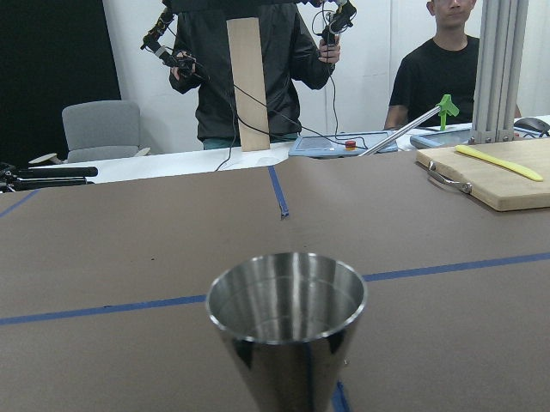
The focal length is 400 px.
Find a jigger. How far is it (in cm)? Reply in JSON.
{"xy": [285, 311], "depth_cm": 14.1}
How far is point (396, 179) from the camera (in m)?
0.575
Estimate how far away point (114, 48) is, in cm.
229.2
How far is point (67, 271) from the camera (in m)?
0.400
